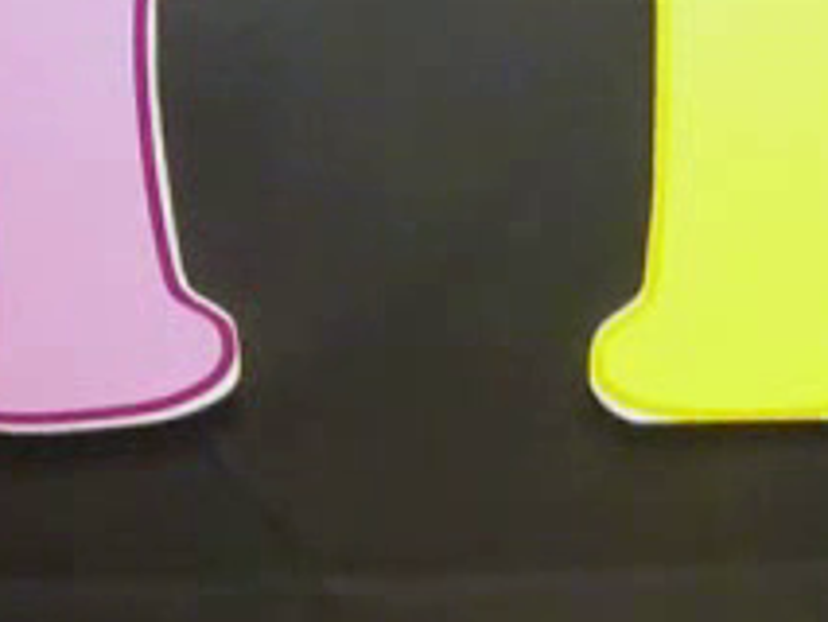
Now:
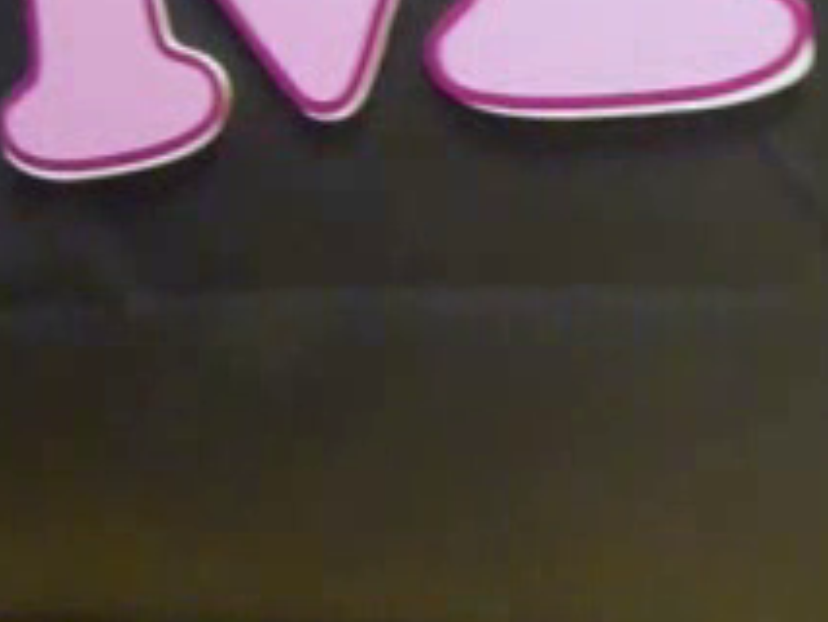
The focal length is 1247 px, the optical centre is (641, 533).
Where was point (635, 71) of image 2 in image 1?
[92, 389]
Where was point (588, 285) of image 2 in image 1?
[72, 575]
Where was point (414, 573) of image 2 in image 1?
out of view
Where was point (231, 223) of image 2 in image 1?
out of view
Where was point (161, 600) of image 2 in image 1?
out of view
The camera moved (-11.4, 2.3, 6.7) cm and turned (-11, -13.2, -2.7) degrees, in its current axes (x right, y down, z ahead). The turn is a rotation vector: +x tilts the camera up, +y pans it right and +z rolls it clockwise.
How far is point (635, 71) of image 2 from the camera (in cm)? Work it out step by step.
Same point in image 1: (92, 389)
Lens distortion: too large to triangulate
Estimated depth ≈ 46.4 cm
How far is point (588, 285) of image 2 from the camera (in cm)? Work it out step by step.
Same point in image 1: (72, 575)
Lens distortion: too large to triangulate
Estimated depth ≈ 52.4 cm
